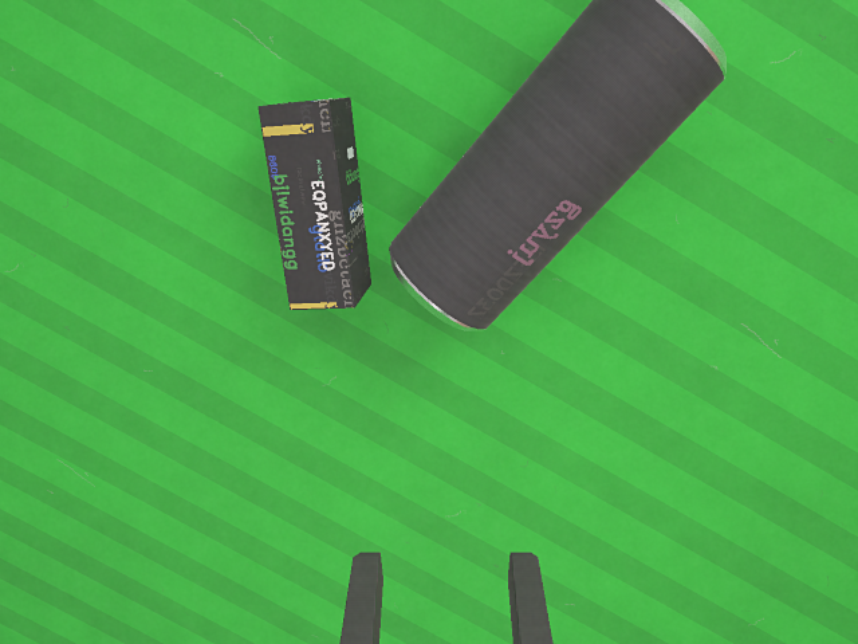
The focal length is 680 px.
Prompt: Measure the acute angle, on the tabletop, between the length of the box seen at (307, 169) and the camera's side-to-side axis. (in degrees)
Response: Around 85 deg

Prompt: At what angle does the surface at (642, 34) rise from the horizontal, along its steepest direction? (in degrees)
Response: Around 17 deg

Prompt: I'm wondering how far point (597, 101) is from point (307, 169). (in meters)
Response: Around 0.11 m

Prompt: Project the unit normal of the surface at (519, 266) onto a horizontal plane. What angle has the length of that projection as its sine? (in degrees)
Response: Around 36 deg

